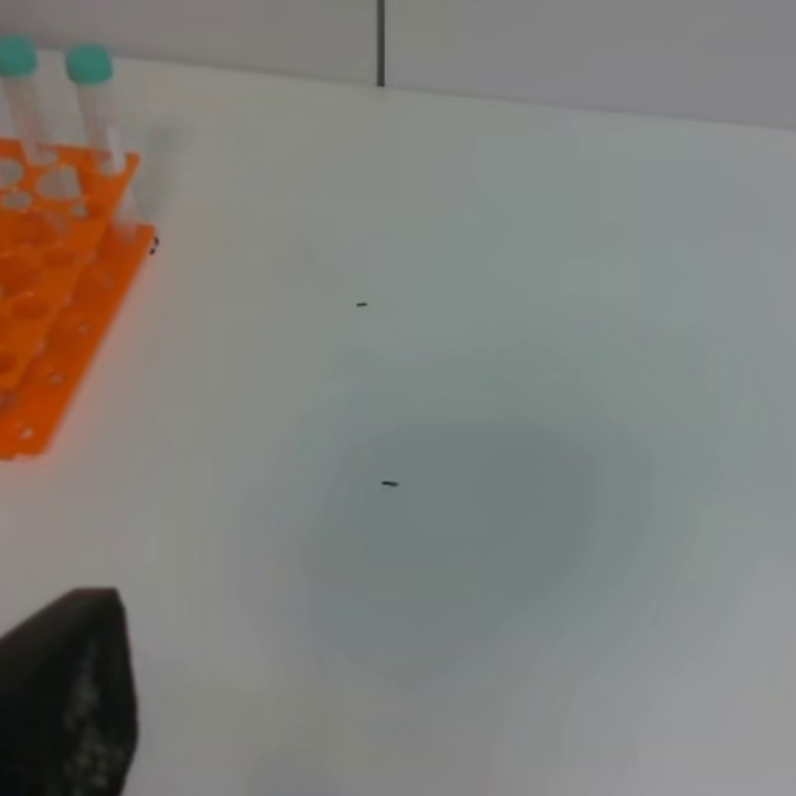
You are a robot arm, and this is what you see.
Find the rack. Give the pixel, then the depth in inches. (x=20, y=317), 18.1 inches
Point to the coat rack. not in the image
